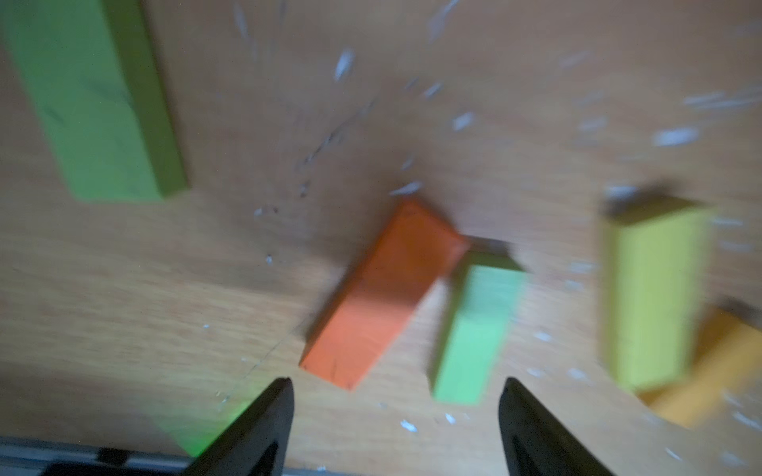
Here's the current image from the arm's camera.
<question>how far left right up down to get on the yellow-green block at (655, 248)</question>
<answer>right 10.4 centimeters / up 3.8 centimeters</answer>
<question>What about the green block at (490, 278), within 10 centimeters of the jaw tips?</question>
<answer>yes</answer>
<question>Is the orange block at (419, 248) positioned less than 2 centimeters from the arm's fingertips?</question>
<answer>no</answer>
<question>Tell me how much farther the gripper must advance to line up with the yellow-green block at (655, 248).</question>
<answer>3.0 centimeters</answer>
